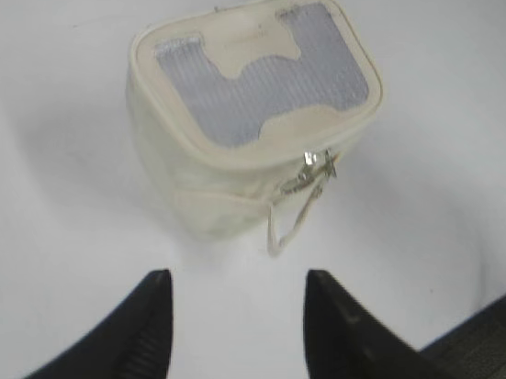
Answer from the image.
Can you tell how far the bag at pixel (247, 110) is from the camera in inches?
Close to 13.2 in.
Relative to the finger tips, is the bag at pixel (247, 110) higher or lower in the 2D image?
The bag at pixel (247, 110) is higher in the 2D image.
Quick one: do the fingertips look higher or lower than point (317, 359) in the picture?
The fingertips are higher in the picture.
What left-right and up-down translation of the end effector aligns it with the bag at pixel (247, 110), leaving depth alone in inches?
0.4 in to the right and 0.1 in up, then it's aligned.
